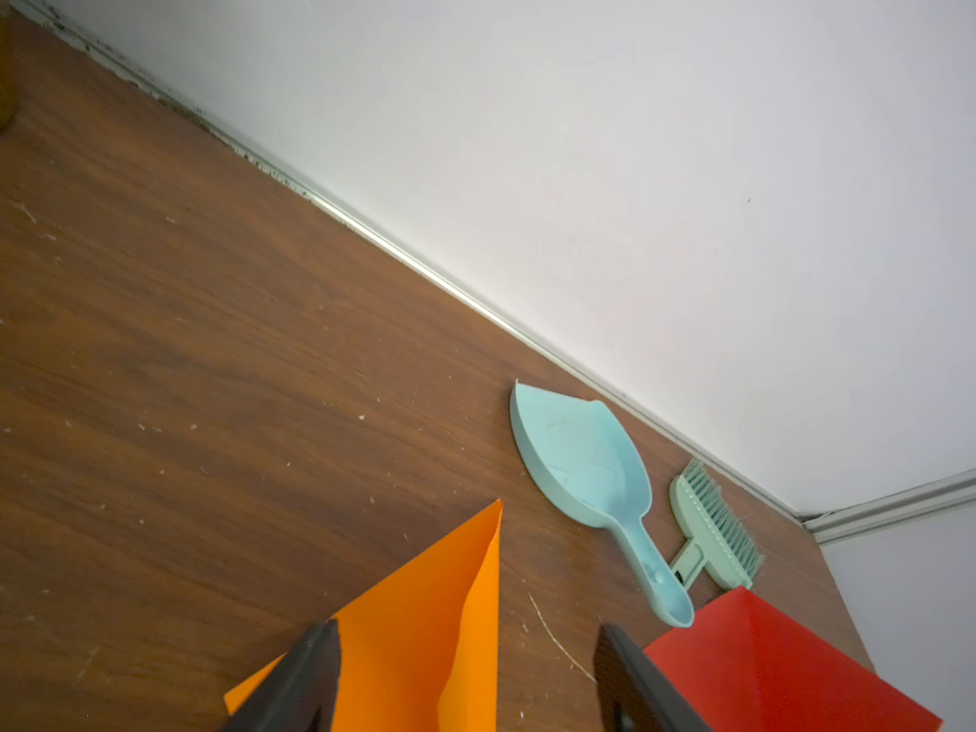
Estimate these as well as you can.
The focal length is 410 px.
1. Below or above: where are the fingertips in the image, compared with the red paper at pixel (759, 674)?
above
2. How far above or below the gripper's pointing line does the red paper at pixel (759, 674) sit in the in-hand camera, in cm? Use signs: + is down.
26.1
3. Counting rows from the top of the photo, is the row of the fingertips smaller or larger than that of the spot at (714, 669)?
smaller
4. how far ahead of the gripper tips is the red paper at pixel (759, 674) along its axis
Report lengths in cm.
14.6
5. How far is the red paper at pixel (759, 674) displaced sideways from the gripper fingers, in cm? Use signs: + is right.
25.0
